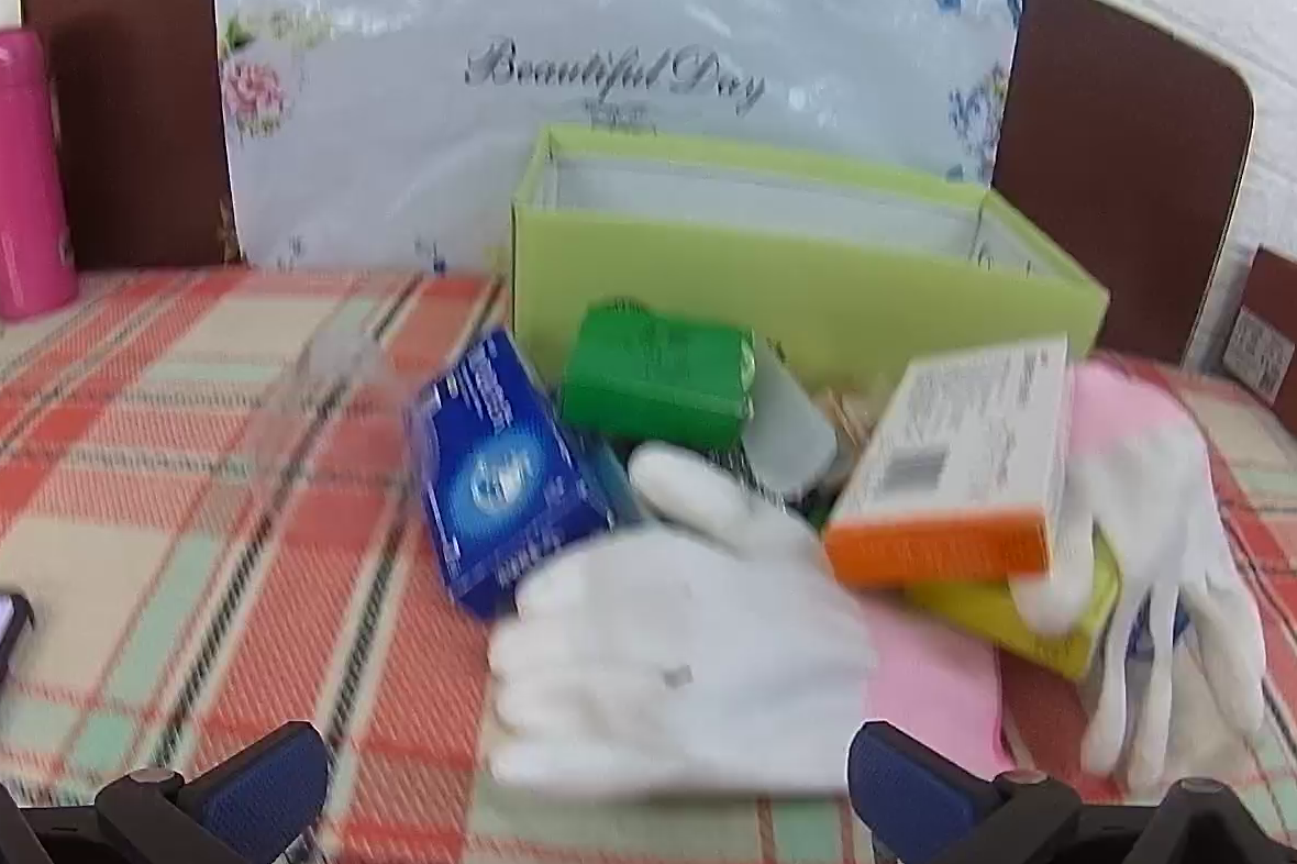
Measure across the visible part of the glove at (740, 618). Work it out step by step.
True size ≈ 12.4 cm
Endpoints: (500, 624), (916, 615)
Size in the image = √((916 - 500)² + (624 - 615)²) = 416 px
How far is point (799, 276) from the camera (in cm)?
32.4
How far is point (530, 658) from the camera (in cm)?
22.8
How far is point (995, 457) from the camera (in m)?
0.216
